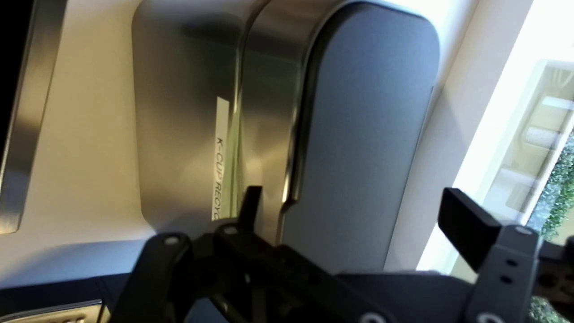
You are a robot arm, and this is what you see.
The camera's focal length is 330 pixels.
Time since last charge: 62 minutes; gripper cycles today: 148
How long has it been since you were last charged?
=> It has been 62 minutes since I was last charged.
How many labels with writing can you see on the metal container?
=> There is one label with writing on it.
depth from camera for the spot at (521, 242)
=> About 108 millimetres
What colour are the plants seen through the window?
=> Green.
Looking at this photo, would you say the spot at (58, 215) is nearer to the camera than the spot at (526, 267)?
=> No
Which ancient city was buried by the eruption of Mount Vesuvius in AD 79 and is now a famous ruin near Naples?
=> Pompeii.
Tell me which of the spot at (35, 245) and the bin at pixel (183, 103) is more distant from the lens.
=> The spot at (35, 245)
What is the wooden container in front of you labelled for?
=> It's metal, not wood; the label starts with "K CUP".
